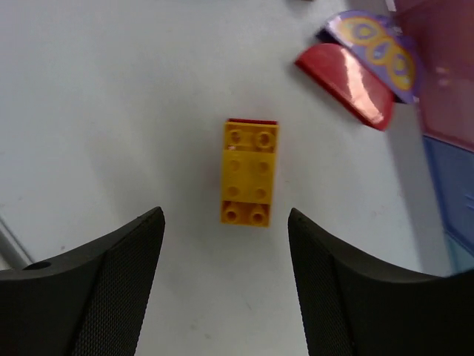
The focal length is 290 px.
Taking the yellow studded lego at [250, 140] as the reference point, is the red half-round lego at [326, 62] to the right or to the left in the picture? Right
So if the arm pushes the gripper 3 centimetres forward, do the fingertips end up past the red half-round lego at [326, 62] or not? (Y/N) N
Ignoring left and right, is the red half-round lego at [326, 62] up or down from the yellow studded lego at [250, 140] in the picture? Up
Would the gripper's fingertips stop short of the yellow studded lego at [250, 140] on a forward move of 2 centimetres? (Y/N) Y
